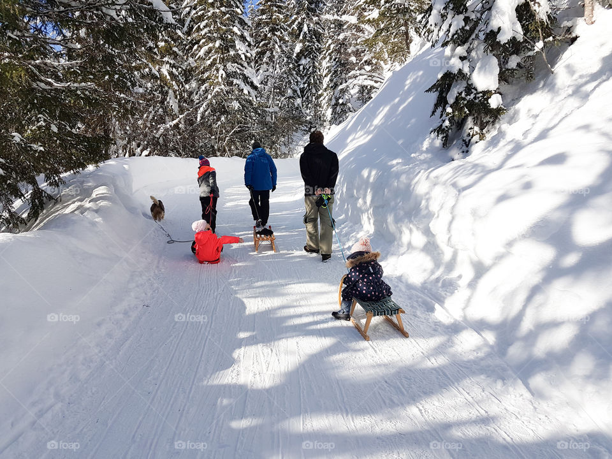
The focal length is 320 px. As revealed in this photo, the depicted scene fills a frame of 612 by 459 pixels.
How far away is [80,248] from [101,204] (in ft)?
7.36

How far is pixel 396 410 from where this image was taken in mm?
2688

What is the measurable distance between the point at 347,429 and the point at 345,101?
28688mm

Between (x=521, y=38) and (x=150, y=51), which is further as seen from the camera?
(x=150, y=51)

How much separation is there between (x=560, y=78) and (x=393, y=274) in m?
4.70

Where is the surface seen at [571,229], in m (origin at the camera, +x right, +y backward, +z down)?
(2.73, -3.34, 0.00)

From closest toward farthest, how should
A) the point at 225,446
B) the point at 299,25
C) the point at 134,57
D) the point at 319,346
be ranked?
the point at 225,446 → the point at 319,346 → the point at 134,57 → the point at 299,25

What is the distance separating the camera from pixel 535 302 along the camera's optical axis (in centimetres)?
321

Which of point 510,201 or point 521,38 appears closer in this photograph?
point 510,201

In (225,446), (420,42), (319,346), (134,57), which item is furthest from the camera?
(420,42)

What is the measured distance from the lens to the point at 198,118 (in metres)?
22.6

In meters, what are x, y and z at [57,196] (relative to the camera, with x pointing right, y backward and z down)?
(-5.97, -7.79, -0.79)

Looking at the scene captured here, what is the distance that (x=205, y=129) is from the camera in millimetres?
24906

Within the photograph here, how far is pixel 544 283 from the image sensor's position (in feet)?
10.7

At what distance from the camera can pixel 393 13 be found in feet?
57.5

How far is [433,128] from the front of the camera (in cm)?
811

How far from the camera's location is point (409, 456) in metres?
2.32

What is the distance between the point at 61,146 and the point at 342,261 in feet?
18.0

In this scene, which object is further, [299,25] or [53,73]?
[299,25]

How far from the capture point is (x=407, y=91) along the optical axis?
494 inches

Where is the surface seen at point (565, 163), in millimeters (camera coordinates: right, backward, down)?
(3174, -3969, -806)

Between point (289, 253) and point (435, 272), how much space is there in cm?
288

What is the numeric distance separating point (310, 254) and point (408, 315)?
2.72 meters
